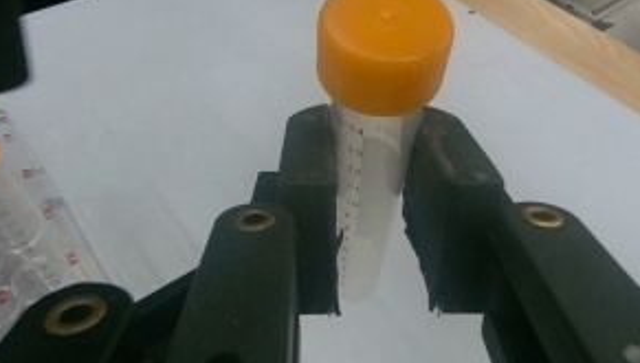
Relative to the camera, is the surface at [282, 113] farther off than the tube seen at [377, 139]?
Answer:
Yes
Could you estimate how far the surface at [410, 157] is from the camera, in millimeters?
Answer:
~89 millimeters
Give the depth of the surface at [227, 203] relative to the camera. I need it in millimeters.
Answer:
~276 millimeters
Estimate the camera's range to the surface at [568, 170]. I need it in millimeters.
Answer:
~295 millimeters
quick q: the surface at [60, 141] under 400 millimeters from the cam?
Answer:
Yes
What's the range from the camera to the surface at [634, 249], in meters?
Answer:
~0.264 meters
